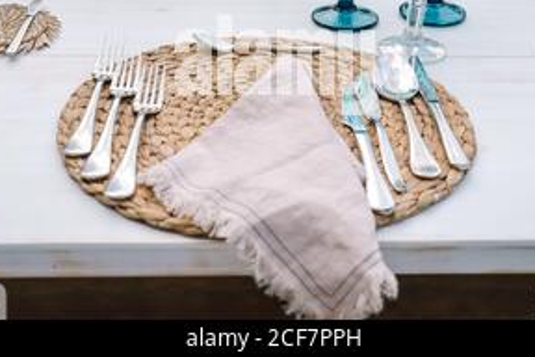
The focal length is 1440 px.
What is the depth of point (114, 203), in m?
1.212
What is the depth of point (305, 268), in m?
1.151
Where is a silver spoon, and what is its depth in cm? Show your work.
Location: (402, 92)
Edges: (385, 49), (430, 177)
Apparent size = sqrt((430 - 385)^2 + (177 - 49)^2) = 136 px
True size: about 13.1 cm
Depth = focal length * true size / apparent size = 1440 * 13.1 / 136 = 138.7 cm
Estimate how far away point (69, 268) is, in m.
1.182
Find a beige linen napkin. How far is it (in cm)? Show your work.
Location: (283, 198)
Edges: (225, 114), (366, 315)
Apparent size = sqrt((366 - 225)^2 + (315 - 114)^2) = 246 px
True size: about 20.3 cm
Depth = focal length * true size / apparent size = 1440 * 20.3 / 246 = 118.8 cm
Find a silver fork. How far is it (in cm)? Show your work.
Location: (142, 110)
Edges: (117, 198), (158, 66)
Apparent size = sqrt((158 - 117)^2 + (198 - 66)^2) = 138 px
True size: about 12.9 cm
Depth = focal length * true size / apparent size = 1440 * 12.9 / 138 = 134.6 cm
